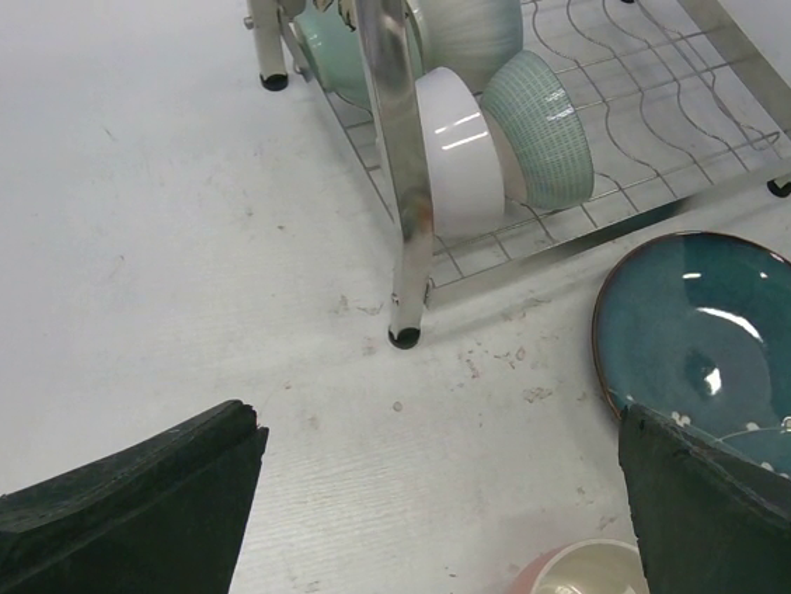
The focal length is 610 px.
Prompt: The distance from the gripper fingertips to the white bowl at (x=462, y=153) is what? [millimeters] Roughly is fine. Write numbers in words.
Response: two hundred forty millimetres

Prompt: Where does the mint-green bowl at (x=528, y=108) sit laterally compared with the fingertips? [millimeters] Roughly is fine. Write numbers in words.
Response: right forty-seven millimetres

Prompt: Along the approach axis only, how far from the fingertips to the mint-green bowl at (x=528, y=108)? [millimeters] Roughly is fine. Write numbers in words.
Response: two hundred seventy-five millimetres

